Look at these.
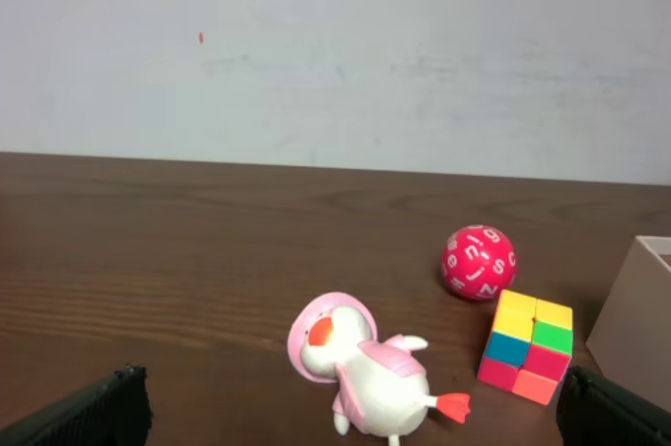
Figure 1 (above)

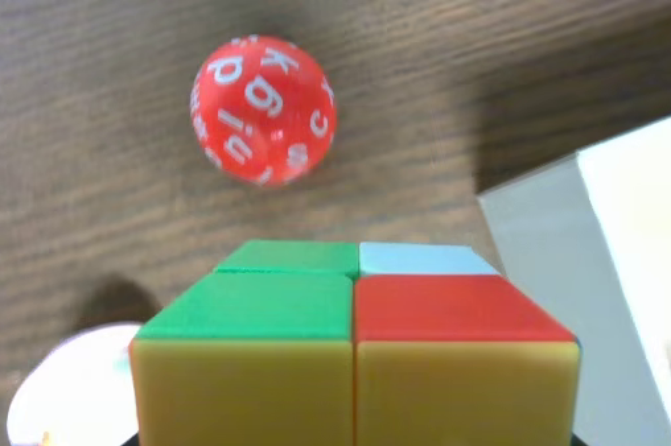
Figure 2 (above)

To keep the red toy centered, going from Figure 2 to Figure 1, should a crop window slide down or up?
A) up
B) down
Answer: B) down
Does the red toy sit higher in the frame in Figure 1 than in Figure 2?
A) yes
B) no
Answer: B) no
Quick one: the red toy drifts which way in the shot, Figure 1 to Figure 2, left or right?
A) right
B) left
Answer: B) left
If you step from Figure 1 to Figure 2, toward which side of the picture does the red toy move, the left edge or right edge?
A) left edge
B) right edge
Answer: A) left edge
